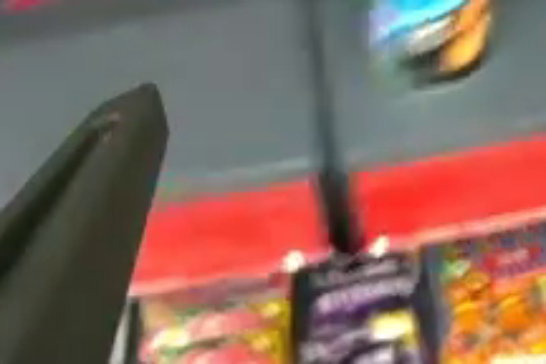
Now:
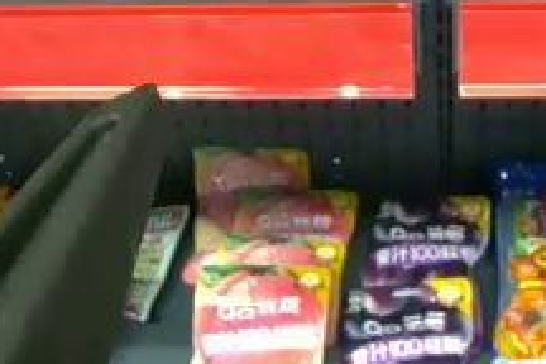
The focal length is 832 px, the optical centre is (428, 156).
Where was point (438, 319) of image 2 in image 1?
[386, 356]
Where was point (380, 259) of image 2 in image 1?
[323, 305]
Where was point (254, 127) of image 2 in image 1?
hidden
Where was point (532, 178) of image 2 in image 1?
hidden
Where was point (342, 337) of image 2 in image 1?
out of view
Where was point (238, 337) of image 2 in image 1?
out of view
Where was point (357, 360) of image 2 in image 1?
out of view
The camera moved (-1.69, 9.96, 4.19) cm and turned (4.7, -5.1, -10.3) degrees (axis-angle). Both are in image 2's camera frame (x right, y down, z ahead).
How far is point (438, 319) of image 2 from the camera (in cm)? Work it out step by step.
Match in image 1: (386, 356)
Lens distortion: small
Corrected for the turn = (386, 356) rotated by (-4.7, 5.1, 10.3) degrees = (418, 425)
Shift in y = 425 - 319 = 106 px
Pixels from centre = 425 - 156 = 269 px
Depth = (focal length · move down - pixels from centre · move ahead) / shift = (832 · 9.96 - 269 · 4.19) / 106 = (8286.72 - 1127.11) / 106 = 7159.61 / 106 = 67.5 cm
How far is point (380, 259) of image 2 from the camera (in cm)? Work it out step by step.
Match in image 1: (323, 305)
Lens distortion: small
Corrected for the turn = (323, 305) rotated by (-4.7, 5.1, 10.3) degrees = (365, 360)
Shift in y = 360 - 259 = 101 px
Pixels from centre = 360 - 156 = 204 px
Depth = (focal length · move down - pixels from centre · move ahead) / shift = (832 · 9.96 - 204 · 4.19) / 101 = (8286.72 - 854.76) / 101 = 7431.96 / 101 = 73.6 cm
